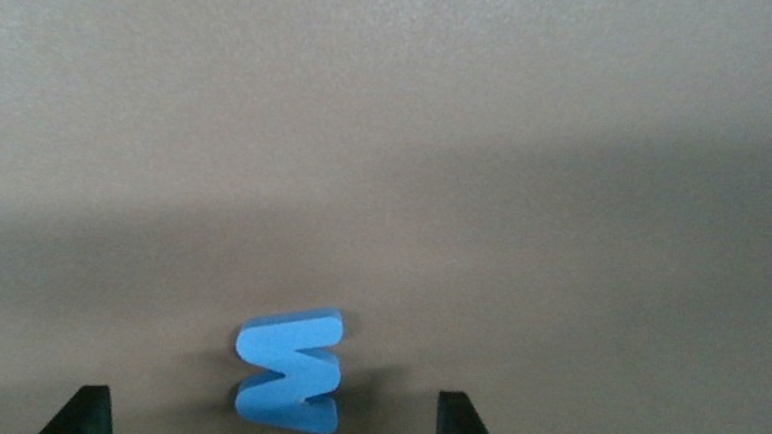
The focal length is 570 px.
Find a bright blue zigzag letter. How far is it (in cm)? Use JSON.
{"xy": [290, 373], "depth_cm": 16.9}
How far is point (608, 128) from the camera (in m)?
0.167
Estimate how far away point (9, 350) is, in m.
0.172
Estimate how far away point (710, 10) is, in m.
0.161
